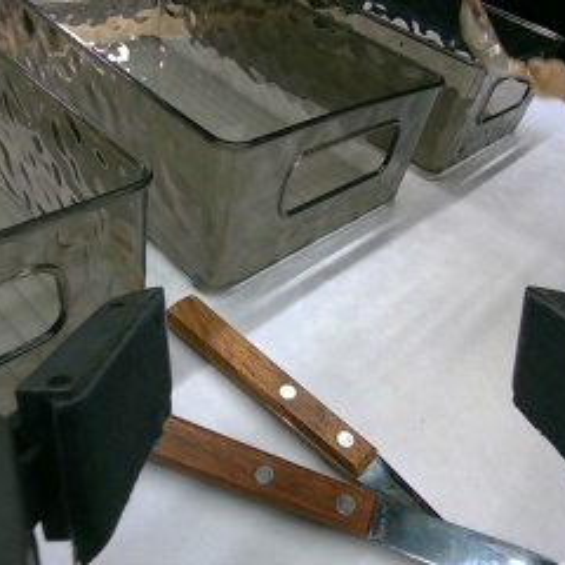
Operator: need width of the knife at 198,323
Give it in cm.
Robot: 1.3
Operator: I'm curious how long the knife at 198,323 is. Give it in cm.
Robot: 11.6
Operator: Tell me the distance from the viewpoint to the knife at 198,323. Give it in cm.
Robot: 20.3
